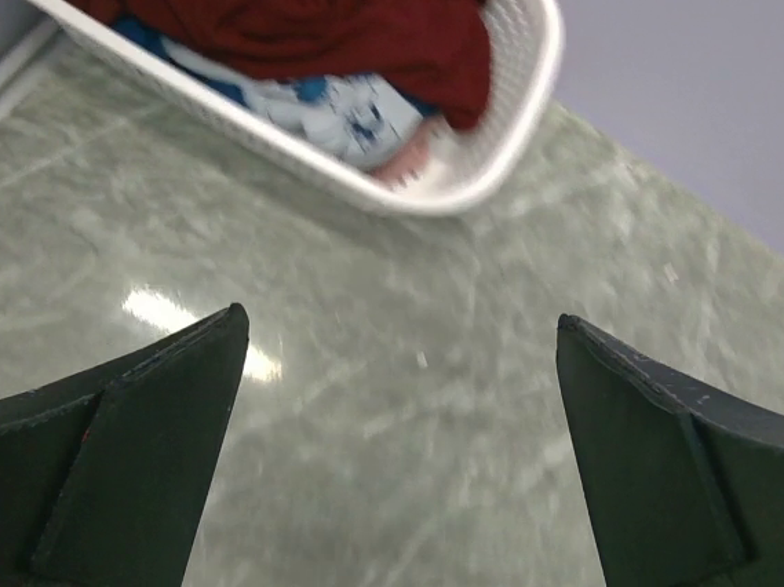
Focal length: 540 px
Measured along the approach axis, the fingertips are short of the basket at [458, 188] by 17.2 centimetres.
The fingertips would draw even with the maroon cloth at [280, 2] after a forward move of 24.0 centimetres.
The side-to-side move that centers the gripper on the maroon cloth at [280, 2] is 8.1 centimetres left.
Seen from the wrist camera, the basket at [458, 188] is offset from the fingertips by 2.7 centimetres right.
